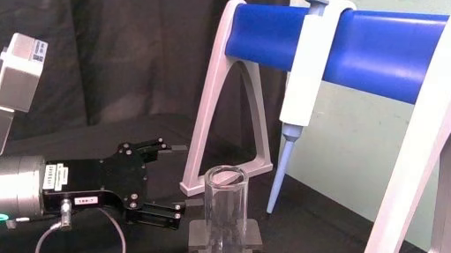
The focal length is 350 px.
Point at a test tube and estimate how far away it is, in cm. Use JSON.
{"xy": [220, 234], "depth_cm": 13.9}
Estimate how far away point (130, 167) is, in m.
0.357
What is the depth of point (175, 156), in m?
0.636
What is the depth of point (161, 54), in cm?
80.5
